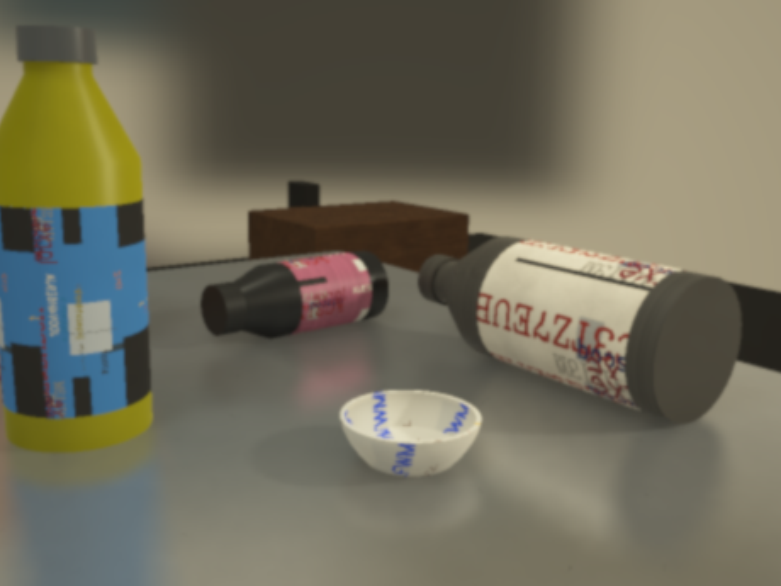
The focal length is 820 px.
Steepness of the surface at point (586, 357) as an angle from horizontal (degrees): 78°
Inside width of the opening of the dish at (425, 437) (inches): 2.1 inches
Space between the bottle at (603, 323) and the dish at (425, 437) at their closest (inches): 2.7 inches
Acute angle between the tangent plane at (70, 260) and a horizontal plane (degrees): 90°
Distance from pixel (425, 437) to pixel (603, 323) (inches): 3.9 inches
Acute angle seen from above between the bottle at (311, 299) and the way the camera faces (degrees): 48°
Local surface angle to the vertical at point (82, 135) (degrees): 28°
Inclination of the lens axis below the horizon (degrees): 13°
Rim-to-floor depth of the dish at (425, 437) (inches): 0.5 inches
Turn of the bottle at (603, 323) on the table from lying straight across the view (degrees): 53°
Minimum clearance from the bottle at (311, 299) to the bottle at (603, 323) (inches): 1.1 inches
